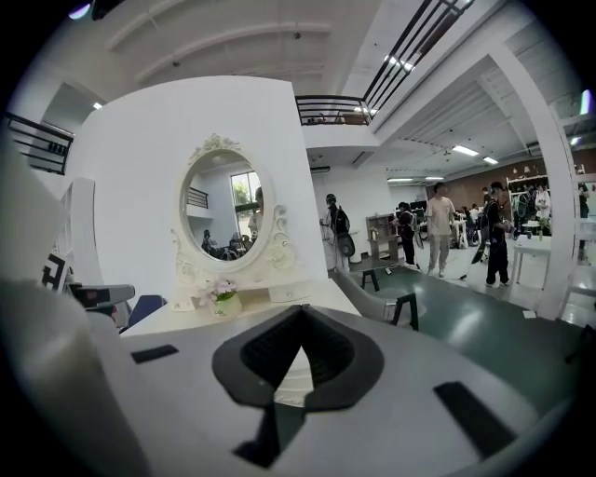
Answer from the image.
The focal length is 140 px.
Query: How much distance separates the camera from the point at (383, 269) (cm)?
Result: 260 cm.
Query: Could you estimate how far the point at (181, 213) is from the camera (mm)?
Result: 600 mm.
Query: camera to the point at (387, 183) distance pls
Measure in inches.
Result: 144 in.
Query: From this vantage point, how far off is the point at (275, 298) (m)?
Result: 0.54 m.
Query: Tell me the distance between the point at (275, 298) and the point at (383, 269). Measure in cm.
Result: 278 cm.
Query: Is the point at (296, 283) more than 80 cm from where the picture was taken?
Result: No.
